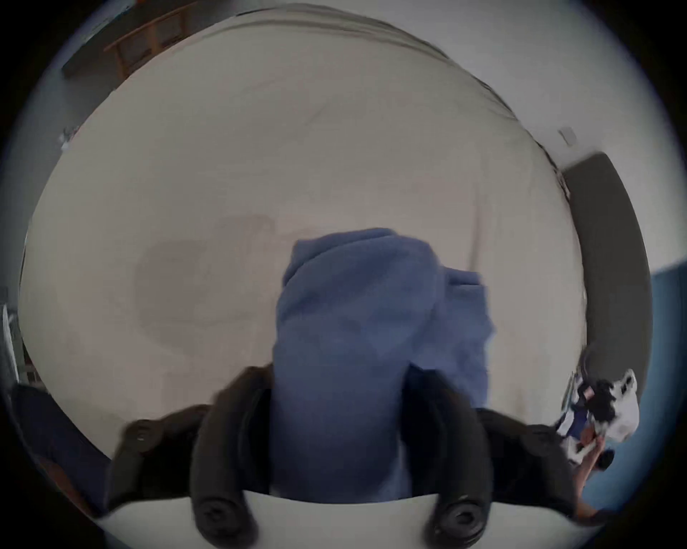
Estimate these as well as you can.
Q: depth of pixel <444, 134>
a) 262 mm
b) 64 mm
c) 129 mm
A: a
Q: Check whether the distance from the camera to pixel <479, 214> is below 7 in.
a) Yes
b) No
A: b
